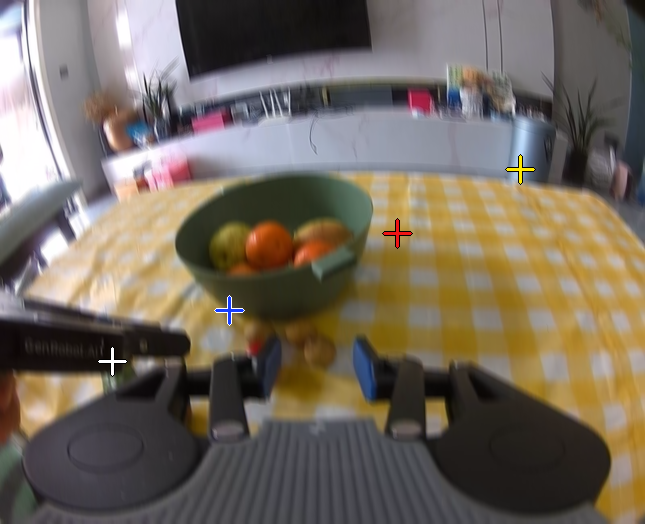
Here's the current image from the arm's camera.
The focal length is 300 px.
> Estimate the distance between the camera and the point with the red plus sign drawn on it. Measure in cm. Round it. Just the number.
37
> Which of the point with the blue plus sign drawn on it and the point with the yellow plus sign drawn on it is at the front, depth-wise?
point with the blue plus sign drawn on it
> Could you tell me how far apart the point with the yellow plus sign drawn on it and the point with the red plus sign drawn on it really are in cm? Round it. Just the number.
134
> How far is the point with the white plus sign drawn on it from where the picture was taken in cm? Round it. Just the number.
11
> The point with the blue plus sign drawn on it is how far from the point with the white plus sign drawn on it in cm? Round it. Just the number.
19
